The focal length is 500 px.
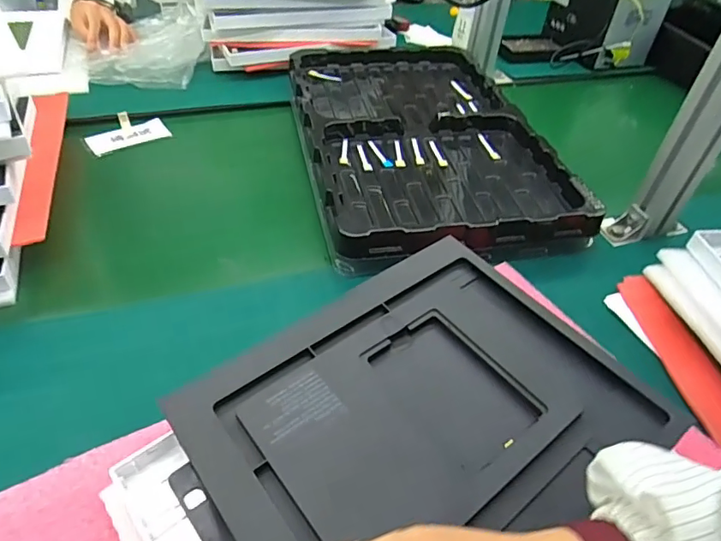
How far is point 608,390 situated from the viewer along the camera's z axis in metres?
0.38

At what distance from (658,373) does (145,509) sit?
43.7cm

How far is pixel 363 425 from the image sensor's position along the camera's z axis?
350 millimetres

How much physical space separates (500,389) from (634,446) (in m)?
0.15

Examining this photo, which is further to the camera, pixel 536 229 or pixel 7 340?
pixel 536 229

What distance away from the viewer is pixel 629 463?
0.22m

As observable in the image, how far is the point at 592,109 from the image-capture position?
41.11 inches

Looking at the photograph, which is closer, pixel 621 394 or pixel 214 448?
pixel 214 448

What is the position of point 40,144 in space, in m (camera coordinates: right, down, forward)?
(-0.383, -0.151, 0.604)

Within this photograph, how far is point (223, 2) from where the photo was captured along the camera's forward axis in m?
0.80

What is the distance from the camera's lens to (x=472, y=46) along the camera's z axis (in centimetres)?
87.4

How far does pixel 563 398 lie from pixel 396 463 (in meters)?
0.14

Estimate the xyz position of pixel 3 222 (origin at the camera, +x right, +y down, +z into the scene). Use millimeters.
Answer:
(-347, -47, 492)

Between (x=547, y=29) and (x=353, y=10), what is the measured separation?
45.4 centimetres

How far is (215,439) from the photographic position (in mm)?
337

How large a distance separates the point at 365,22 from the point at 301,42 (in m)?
0.11

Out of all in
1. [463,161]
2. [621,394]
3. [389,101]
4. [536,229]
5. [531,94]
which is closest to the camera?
[621,394]

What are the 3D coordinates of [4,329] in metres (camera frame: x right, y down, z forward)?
(-0.325, 0.054, 0.461)

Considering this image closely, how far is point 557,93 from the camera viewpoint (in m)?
1.07

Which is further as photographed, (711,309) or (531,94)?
(531,94)

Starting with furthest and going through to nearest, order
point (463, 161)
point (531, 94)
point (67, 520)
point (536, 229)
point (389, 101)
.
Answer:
point (531, 94)
point (389, 101)
point (463, 161)
point (536, 229)
point (67, 520)

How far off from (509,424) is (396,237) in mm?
222

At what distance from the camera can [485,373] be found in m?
0.39
